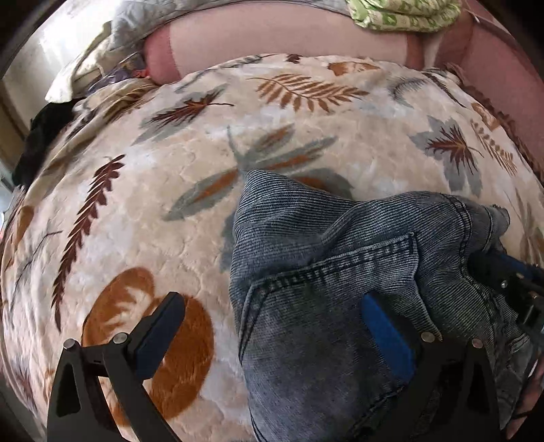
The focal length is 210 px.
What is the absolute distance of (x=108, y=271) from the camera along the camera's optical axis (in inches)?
5.41

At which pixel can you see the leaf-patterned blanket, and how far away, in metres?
[169, 203], 0.166 metres

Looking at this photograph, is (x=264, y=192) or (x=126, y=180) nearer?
(x=264, y=192)

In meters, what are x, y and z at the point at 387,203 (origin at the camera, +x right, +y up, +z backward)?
(0.064, 0.016, -0.101)

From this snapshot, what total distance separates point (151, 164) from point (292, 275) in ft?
0.642

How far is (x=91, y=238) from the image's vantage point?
0.512 feet

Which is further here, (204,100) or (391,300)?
(204,100)

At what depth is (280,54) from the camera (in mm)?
352

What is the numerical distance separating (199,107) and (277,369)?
31.0 centimetres

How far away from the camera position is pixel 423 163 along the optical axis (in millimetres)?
169

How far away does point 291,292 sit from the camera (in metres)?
0.098

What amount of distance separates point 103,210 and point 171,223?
10.2 centimetres

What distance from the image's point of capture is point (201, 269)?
0.136m

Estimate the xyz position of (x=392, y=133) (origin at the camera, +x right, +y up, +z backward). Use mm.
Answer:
(141, 116, -191)

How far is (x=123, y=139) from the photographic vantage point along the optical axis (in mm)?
236

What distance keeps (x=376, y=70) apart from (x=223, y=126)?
13.92 inches

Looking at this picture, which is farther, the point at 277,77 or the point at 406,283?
the point at 277,77

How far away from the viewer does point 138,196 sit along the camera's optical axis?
6.85 inches
